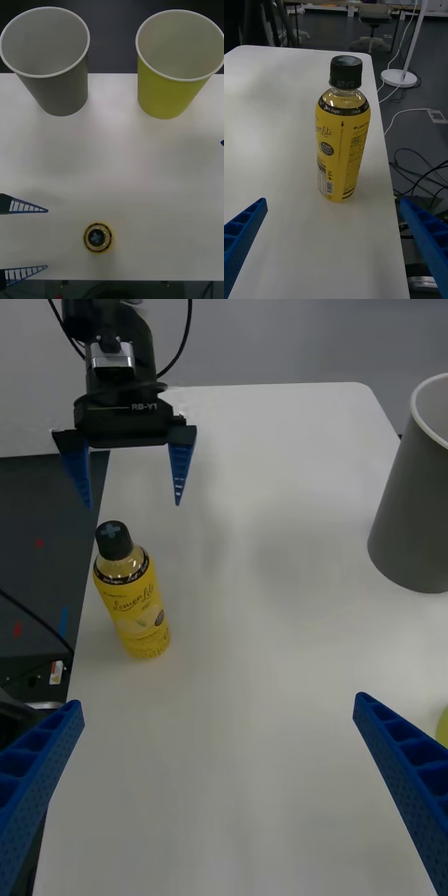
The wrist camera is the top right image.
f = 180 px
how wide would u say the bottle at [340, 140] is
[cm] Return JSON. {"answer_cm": 6}
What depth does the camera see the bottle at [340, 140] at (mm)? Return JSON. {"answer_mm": 197}
